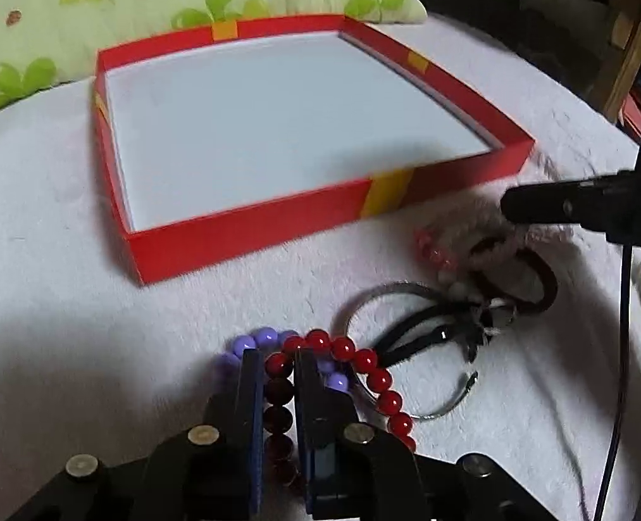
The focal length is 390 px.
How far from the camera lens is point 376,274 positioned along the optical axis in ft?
0.602

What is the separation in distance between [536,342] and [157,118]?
27.7 cm

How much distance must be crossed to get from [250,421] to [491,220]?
186 mm

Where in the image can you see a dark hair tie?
(549,282)

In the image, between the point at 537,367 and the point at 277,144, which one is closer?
the point at 537,367

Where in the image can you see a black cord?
(423, 330)

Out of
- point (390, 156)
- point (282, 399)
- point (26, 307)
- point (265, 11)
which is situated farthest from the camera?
point (265, 11)

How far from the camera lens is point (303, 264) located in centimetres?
18.2

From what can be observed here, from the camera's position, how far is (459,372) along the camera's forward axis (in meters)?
0.157

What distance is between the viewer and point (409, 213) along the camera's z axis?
0.692 feet

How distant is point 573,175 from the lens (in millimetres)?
278

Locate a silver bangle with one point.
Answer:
(371, 295)

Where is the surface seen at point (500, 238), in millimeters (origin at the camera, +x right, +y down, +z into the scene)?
(102, -12, 203)

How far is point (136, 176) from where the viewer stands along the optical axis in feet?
0.673

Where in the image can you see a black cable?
[624, 333]

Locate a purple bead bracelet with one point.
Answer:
(257, 340)

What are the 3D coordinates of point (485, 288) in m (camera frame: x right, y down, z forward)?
(0.080, 0.014, 0.175)

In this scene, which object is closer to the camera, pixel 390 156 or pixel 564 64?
pixel 390 156

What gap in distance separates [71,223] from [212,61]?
209 mm

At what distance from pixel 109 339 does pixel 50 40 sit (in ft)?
1.085

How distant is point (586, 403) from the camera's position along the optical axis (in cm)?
15.2

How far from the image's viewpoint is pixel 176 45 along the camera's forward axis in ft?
1.029
